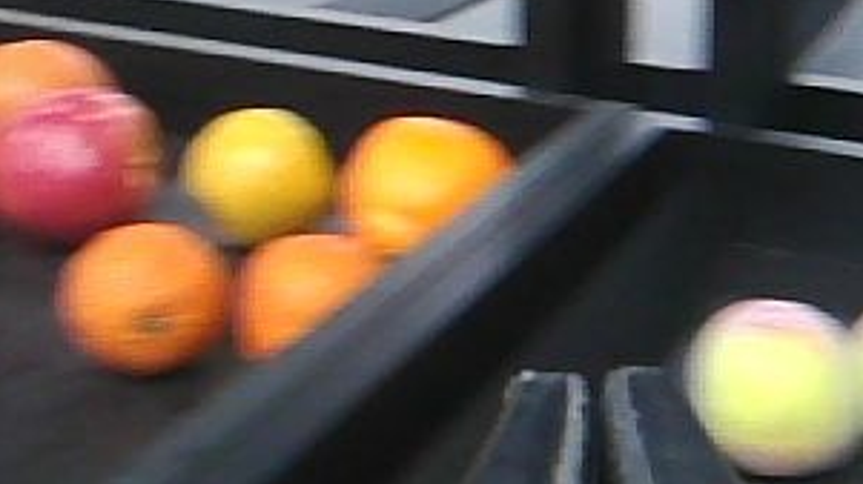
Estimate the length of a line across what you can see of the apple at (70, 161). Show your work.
Actual span ~ 8.9 cm
Opposite edges: (70, 90), (70, 242)
Apparent span = 242 - 90 = 152 px
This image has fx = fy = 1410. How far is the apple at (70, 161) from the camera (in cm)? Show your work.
Depth = focal length * actual span / apparent span = 1410 * 8.9 / 152 = 82.6 cm
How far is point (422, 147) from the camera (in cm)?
79.7
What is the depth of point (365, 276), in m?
0.683
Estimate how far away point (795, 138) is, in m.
0.861
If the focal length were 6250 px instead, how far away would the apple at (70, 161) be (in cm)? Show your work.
Depth = focal length * actual span / apparent span = 6250 * 8.9 / 152 = 366.0 cm
